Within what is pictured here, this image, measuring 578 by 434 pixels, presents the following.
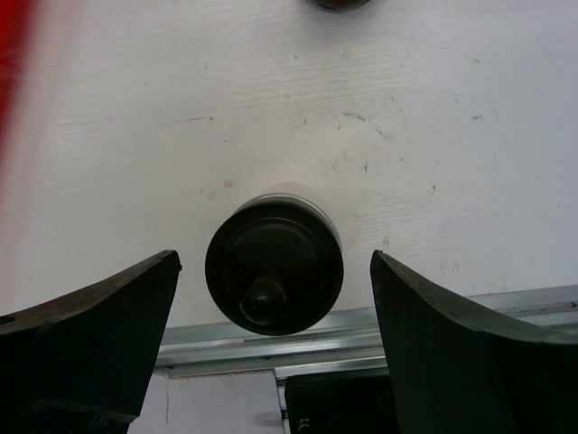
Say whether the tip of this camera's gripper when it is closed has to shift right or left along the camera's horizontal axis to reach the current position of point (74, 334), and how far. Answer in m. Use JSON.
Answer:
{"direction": "left", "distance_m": 0.042}

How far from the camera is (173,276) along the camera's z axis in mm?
146

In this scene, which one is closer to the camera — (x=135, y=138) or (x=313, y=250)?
(x=313, y=250)

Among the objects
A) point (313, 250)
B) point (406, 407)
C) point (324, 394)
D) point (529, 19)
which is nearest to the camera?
point (406, 407)

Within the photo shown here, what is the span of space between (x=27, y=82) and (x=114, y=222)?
0.384ft

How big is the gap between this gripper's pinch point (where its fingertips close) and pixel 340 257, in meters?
0.03

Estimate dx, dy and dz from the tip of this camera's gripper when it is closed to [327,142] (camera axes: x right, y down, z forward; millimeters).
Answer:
(33, -73, 101)

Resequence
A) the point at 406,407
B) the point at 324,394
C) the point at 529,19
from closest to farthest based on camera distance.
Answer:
1. the point at 406,407
2. the point at 529,19
3. the point at 324,394

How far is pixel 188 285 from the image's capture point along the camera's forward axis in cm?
27.4

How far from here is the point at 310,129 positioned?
25.0 centimetres

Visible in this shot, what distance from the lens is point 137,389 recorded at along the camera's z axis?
0.11m

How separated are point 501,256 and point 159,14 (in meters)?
0.30

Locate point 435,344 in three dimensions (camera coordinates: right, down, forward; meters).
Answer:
(0.036, 0.030, 0.087)

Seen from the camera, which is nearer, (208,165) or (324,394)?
(208,165)

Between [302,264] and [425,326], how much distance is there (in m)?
0.06

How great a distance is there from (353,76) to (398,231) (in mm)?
114

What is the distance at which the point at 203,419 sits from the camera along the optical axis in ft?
0.95

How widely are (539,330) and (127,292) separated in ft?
0.35

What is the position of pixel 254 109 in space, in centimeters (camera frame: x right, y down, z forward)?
(-2.5, -7.9, 24.9)

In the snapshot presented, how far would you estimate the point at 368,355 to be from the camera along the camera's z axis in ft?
0.91

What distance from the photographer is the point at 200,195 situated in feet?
0.86

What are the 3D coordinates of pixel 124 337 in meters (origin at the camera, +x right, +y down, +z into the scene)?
(-0.048, 0.033, 0.102)

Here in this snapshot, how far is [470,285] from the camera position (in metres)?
0.26

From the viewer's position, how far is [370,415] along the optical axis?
281 millimetres

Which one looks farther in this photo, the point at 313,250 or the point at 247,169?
the point at 247,169

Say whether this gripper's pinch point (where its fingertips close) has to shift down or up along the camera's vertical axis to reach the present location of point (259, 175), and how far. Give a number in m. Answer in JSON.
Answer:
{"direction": "up", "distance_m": 0.050}

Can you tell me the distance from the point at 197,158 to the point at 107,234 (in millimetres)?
92
